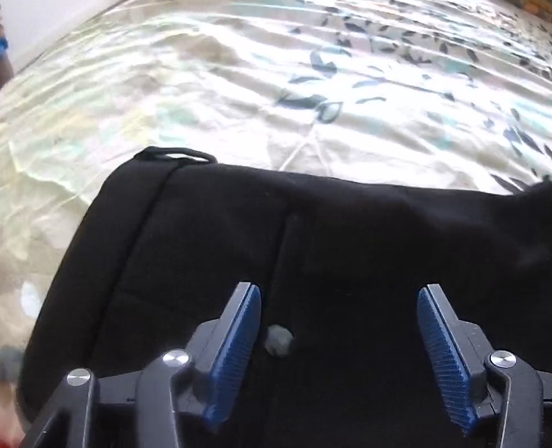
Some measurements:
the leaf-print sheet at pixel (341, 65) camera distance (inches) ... 13.5
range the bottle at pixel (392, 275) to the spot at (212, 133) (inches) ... Not visible.
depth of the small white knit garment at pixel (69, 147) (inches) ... Not visible.
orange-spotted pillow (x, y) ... Orange-spotted pillow not visible.
